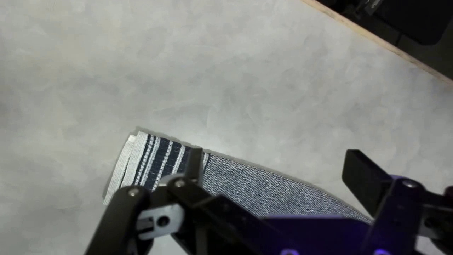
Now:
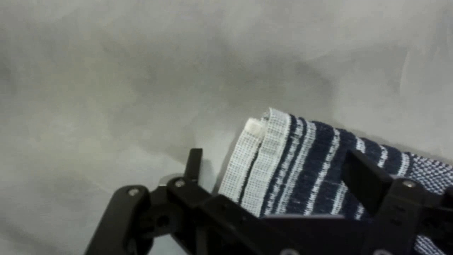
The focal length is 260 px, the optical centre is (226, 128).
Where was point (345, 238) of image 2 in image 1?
on the gripper
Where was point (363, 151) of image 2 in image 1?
[183, 152]
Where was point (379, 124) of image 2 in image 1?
[197, 140]
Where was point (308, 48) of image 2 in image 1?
[159, 104]
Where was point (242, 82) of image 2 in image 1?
[128, 118]
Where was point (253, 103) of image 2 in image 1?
[133, 127]
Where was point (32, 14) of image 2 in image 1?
[29, 86]
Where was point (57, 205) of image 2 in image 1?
[36, 169]
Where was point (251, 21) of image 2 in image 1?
[131, 92]
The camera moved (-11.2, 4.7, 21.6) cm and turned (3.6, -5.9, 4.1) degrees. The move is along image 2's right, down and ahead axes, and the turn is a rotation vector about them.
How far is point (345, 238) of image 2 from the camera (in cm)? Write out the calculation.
Same point in image 1: it moves with the camera, so can't triangulate
Depth ~ 8.6 cm
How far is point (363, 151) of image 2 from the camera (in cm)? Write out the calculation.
Same point in image 1: (183, 152)
Lens distortion: small
With the camera's turn undone = (183, 152) rotated by (-3.6, 5.9, -4.1) degrees = (212, 170)
Shift in x = 212 - 363 = -151 px
Pixels from centre = 212 - 226 = -14 px
Depth = (focal length * move right - pixels from centre * move ahead) / shift = (260 * (-11.2) - (-14) * 21.6) / (-151) = (-2912 - (-302.4)) / (-151) = -2609.6 / (-151) = 17.3 cm
